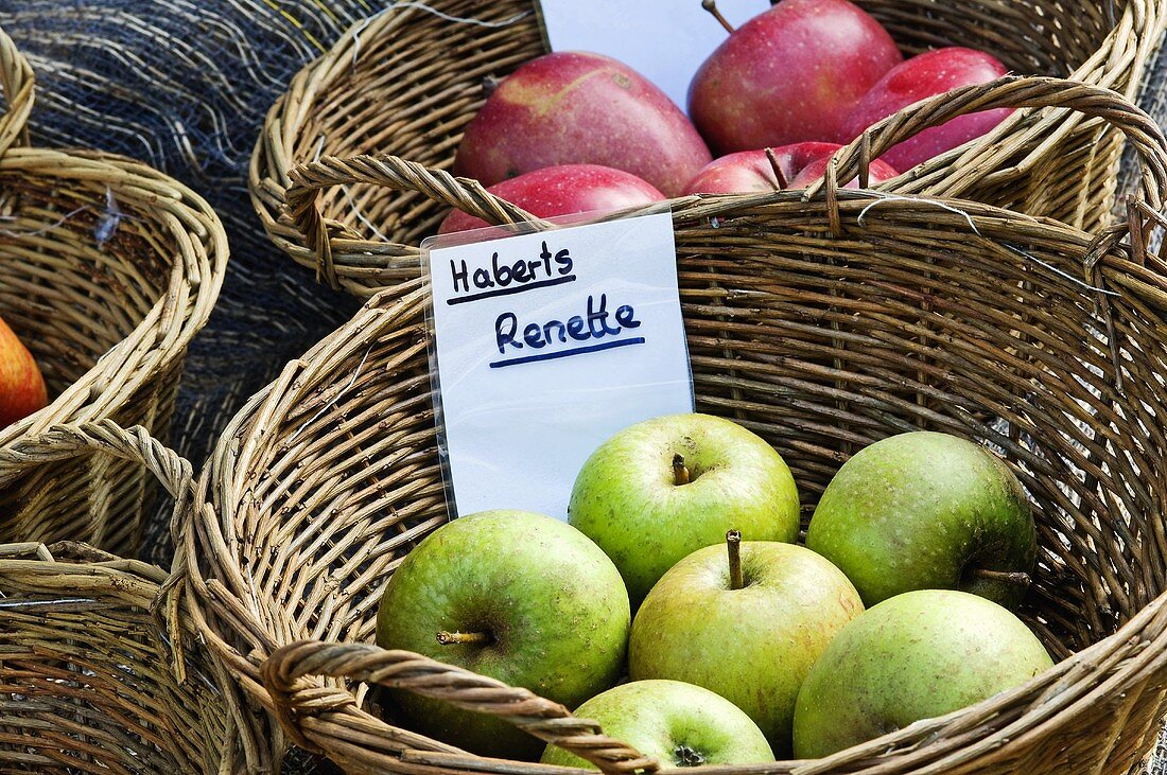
Query: Could you figure out which of the speckled green apple @ (910, 667) and the white label card @ (552, 353) is farther away?
A. the white label card
B. the speckled green apple
Result: A. the white label card
Query: how about the green apple @ (505, 620), is it farther than 250 mm from the camera
A. Yes
B. No
Result: A. Yes
Query: Pick the farther one: the spot at (352, 62) or the spot at (451, 332).
A. the spot at (352, 62)
B. the spot at (451, 332)
Result: A. the spot at (352, 62)
Query: The spot at (714, 304) is how far from the camera?
A. 943 mm
B. 602 mm
Result: B. 602 mm
Query: I'd like the distance from the camera to the spot at (839, 223).
A. 568 mm
B. 1069 mm
Result: A. 568 mm
Query: Distance from the green apple @ (505, 620) to the speckled green apple @ (910, 667)?
A. 41 mm
B. 68 mm
C. 186 mm
D. 113 mm
Result: D. 113 mm
Query: The white label card @ (552, 353) to the spot at (839, 223), how far?
A. 52 mm
B. 104 mm
C. 73 mm
Result: B. 104 mm
Query: What is the true 3D distance from the spot at (352, 62) to the spot at (451, 332)?
A. 133 mm
B. 52 mm
C. 83 mm
D. 213 mm
Result: D. 213 mm
